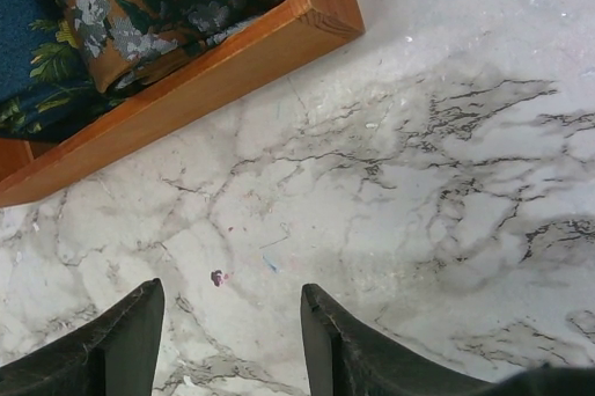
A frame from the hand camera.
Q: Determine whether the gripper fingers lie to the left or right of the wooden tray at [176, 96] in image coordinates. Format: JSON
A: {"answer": "right"}
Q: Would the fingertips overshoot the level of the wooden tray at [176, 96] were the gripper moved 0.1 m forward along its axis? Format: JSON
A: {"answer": true}
